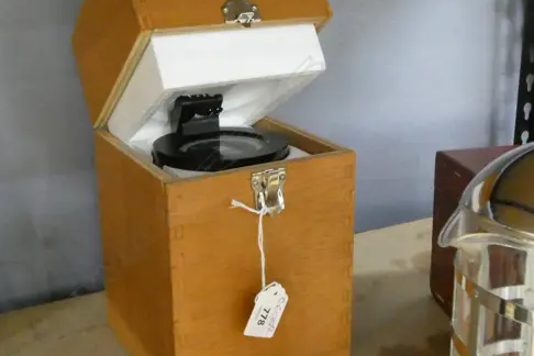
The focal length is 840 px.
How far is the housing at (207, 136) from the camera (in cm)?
74.3
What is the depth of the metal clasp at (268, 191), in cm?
66.4
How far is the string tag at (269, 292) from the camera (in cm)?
67.9
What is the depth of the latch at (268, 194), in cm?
66.4
